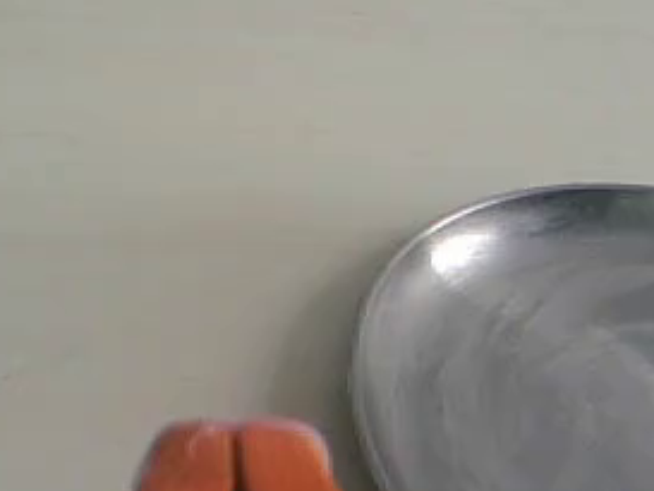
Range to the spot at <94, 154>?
47.0 centimeters.
